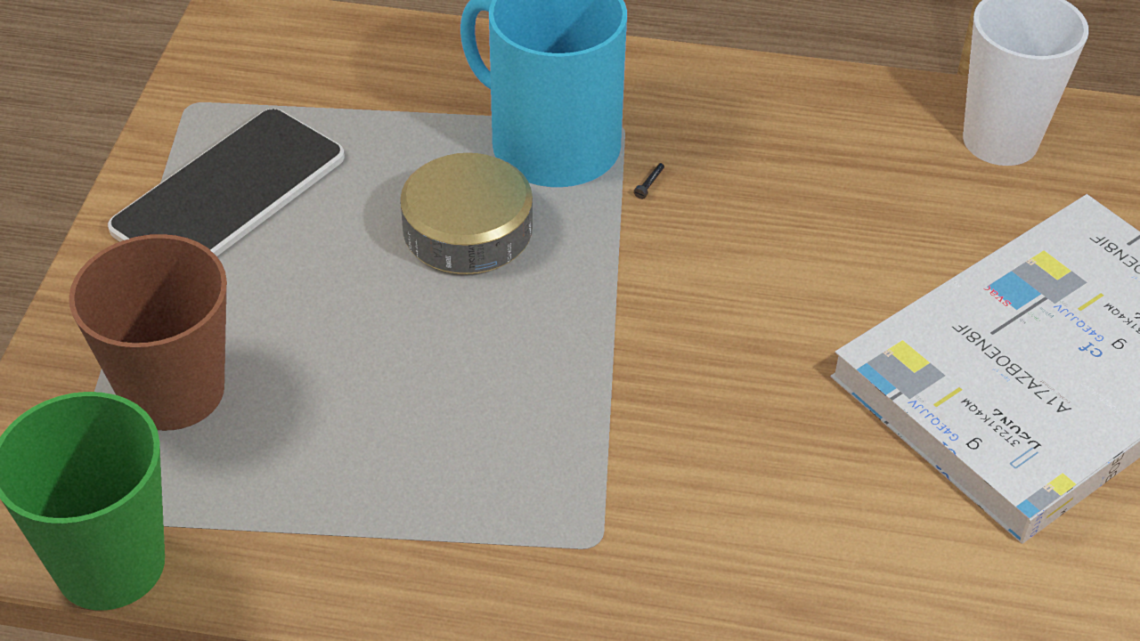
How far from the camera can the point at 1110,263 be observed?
43.02 inches

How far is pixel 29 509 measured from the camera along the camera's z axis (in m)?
0.92

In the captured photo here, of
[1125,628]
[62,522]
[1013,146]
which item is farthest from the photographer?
[1013,146]

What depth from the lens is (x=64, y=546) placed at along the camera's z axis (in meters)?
0.88

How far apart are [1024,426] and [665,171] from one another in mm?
312

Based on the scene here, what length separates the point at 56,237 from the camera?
6.910ft

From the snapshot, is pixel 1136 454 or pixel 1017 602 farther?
pixel 1136 454

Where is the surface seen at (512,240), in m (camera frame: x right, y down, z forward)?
(-0.037, -0.051, 1.101)

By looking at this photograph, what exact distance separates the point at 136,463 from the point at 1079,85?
1714 mm

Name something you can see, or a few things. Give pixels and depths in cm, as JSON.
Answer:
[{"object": "cup", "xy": [1016, 81], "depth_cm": 112.4}]

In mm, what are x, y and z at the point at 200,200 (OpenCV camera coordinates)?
(-244, -79, 1141)

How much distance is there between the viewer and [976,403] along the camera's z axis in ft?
3.32

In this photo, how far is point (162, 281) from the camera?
102.3 cm

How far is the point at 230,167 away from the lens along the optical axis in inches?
45.80

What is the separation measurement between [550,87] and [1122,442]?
0.41 meters

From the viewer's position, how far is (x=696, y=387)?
1.05m

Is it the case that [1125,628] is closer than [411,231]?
Yes

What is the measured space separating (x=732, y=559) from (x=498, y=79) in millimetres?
359
